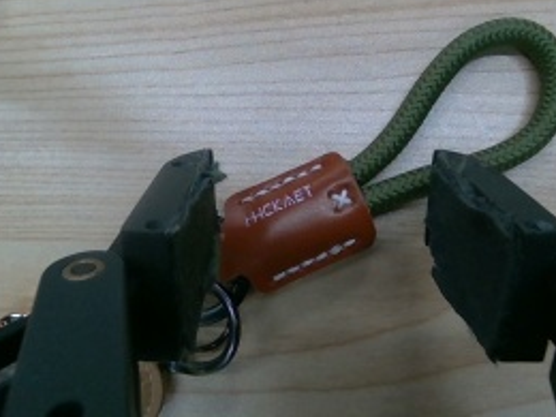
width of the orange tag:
25 millimeters.
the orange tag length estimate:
37 millimeters.
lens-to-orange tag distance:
111 millimeters.
